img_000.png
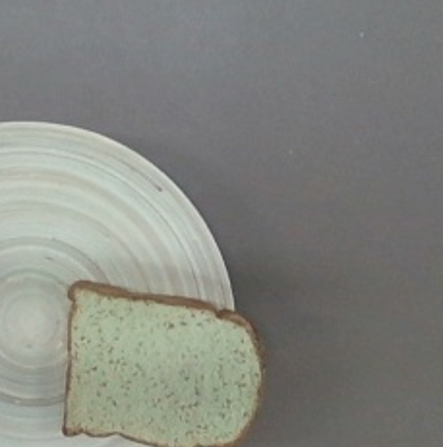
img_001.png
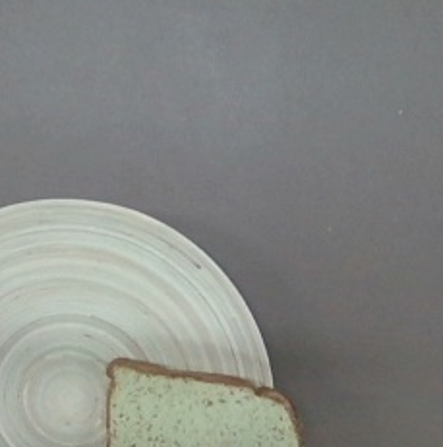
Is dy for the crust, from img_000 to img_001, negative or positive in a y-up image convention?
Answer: negative
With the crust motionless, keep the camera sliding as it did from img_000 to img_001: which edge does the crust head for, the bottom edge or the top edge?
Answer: the bottom edge
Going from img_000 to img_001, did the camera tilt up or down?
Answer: up
